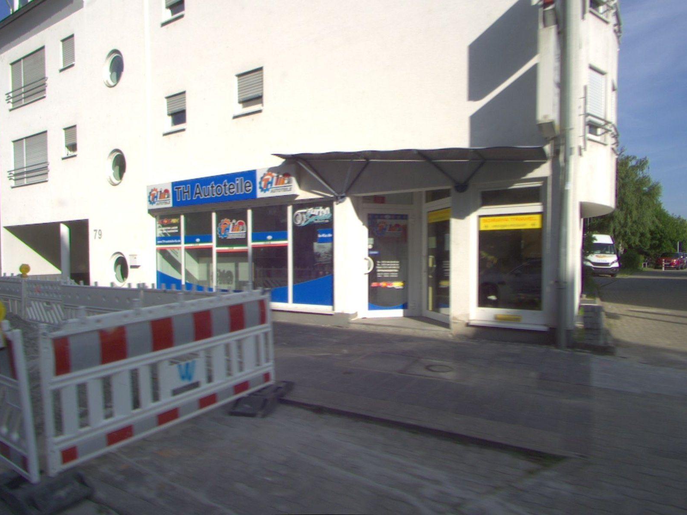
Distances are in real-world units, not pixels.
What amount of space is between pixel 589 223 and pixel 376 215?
37475 mm

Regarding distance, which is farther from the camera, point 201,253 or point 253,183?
point 201,253

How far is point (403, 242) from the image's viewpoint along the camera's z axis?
9629 millimetres

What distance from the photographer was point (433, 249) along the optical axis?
8979 mm

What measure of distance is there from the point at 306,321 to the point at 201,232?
5.77m

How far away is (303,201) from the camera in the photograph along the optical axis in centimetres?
887

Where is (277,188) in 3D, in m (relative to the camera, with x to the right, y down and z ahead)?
(-1.40, -1.39, 8.83)

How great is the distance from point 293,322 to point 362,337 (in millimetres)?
1961

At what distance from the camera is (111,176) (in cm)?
1206

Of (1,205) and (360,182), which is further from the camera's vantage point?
(1,205)

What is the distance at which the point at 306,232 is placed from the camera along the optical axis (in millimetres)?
17792

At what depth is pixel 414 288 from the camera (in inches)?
351

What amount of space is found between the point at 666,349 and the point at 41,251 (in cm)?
2016

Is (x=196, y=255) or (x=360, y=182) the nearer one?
(x=360, y=182)

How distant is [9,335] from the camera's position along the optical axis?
2.57 m

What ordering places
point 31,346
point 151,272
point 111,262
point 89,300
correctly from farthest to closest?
point 111,262 → point 151,272 → point 89,300 → point 31,346

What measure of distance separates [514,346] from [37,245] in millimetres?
18248

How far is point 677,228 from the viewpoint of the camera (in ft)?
144

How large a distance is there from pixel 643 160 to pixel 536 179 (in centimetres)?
4400

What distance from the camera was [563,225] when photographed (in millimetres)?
6350

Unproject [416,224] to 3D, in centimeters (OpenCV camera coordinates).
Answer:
(153, -66, 894)

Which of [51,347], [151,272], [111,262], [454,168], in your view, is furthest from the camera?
[111,262]

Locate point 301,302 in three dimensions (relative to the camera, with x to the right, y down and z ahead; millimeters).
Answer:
(-906, 932, 8924)
